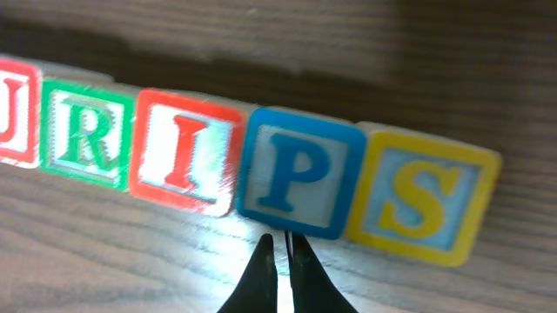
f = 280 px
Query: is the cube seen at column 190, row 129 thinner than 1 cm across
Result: no
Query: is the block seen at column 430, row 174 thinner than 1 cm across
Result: no
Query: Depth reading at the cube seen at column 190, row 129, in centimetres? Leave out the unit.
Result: 7.3
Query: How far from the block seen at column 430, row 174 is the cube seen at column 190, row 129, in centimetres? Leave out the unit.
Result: 6.0
